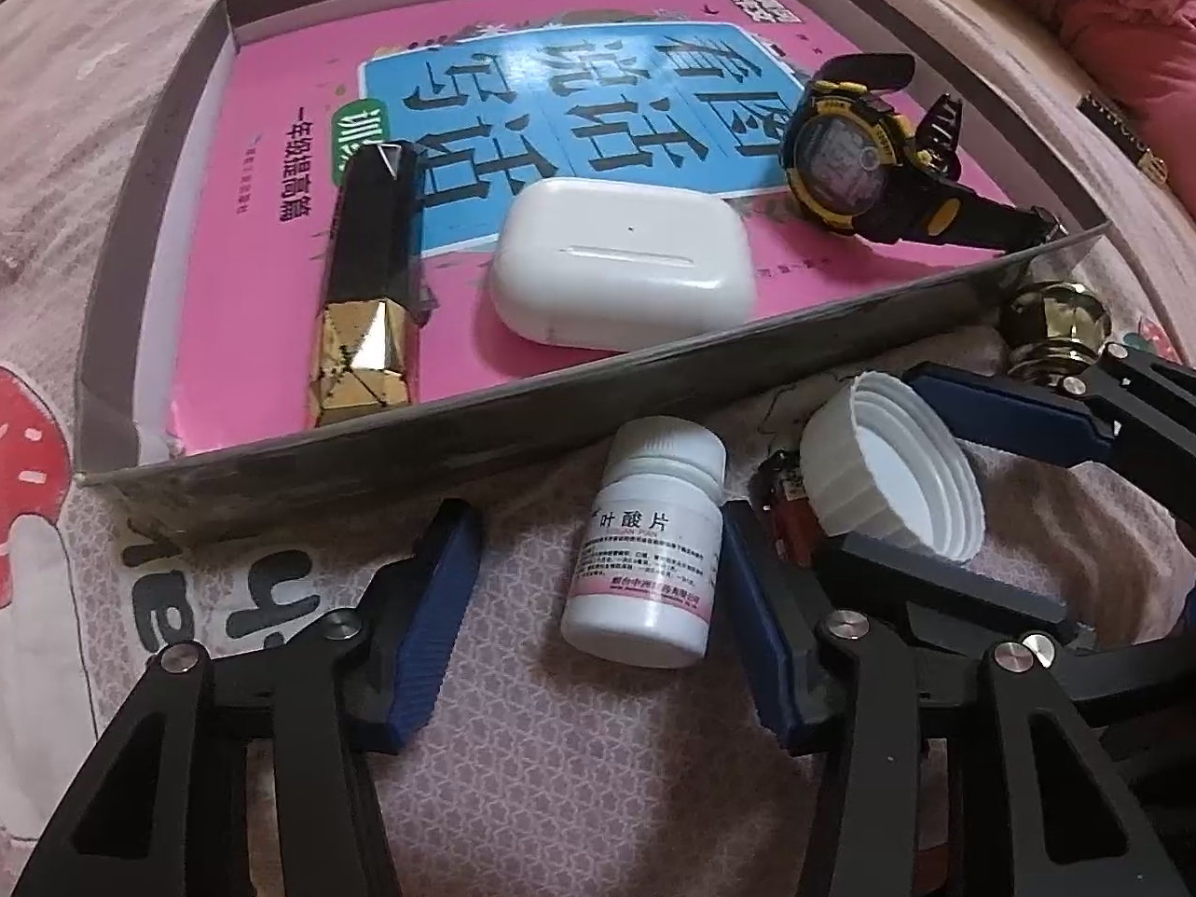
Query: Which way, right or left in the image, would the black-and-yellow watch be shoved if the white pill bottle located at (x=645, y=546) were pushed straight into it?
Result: Right.
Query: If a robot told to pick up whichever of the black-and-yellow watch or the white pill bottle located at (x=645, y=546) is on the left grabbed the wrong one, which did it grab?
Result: The black-and-yellow watch.
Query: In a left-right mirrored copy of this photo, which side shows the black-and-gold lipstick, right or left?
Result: Right.
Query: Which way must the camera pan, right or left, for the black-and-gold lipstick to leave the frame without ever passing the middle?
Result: Right.
